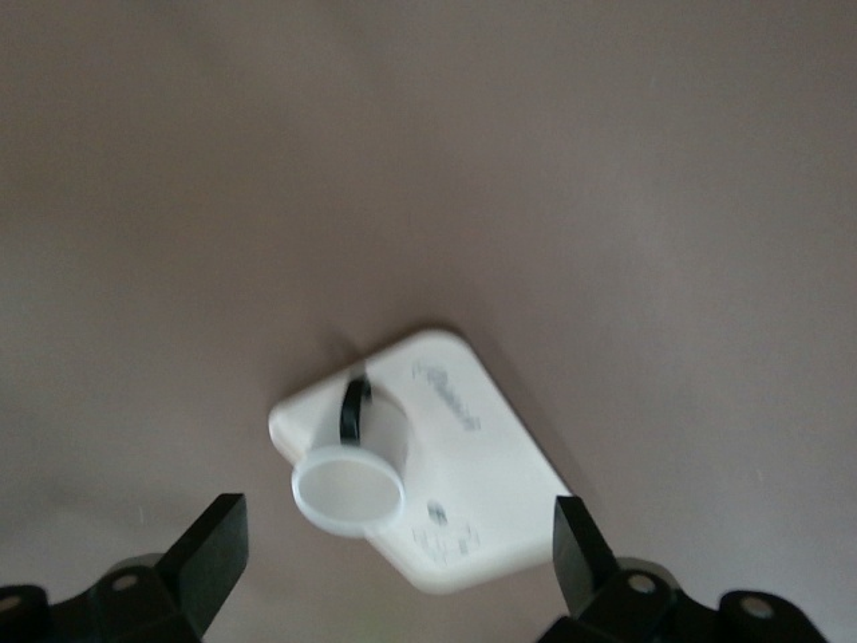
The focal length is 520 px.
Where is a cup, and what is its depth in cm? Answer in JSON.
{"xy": [346, 482], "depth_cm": 47.3}
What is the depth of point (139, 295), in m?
0.447
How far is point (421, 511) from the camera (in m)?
0.559
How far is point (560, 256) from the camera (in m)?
0.407
